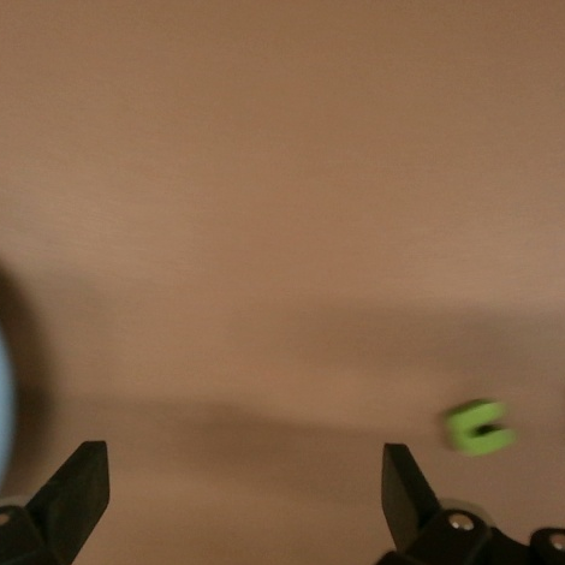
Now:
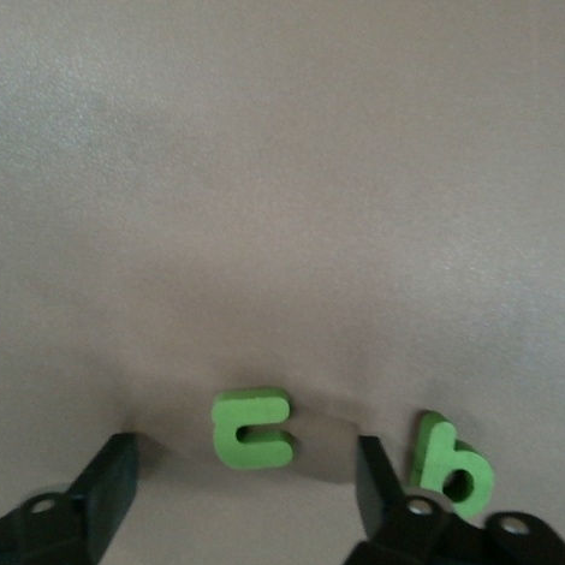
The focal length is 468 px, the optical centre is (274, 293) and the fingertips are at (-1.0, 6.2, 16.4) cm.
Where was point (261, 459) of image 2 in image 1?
[496, 443]
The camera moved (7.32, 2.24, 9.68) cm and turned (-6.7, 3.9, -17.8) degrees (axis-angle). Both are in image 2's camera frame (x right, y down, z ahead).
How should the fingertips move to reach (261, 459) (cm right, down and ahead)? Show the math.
Same point in image 1: (496, 443)
Lens distortion: small
Without the rotation = (496, 443) rotated by (6.7, -3.9, 17.8) degrees = (407, 434)
Disparity in x = 407 - 261 = 146 px
Pixels from centre = 407 - 274 = 133 px
Depth = (focal length × move right - pixels from centre × move ahead) / disparity = (468 × 7.32 - 133 × 9.68) / 146 = (3425.76 - 1287.44) / 146 = 2138.32 / 146 = 14.6 cm
Right of the camera = (x - centre x) × depth / focal length = (261 - 274) × 14.6 / 468 = -0.4 cm
Down from the camera = (y - centre y) × depth / focal length = (459 - 293) × 14.6 / 468 = 5.2 cm
Offset = (right, down, depth) - fingertips = (-0.4, 5.2, 14.6) - (-1.0, 6.2, 16.4) = (0.6, -1.0, -1.8) cm
If I closed now, would that point be between the fingertips? maybe
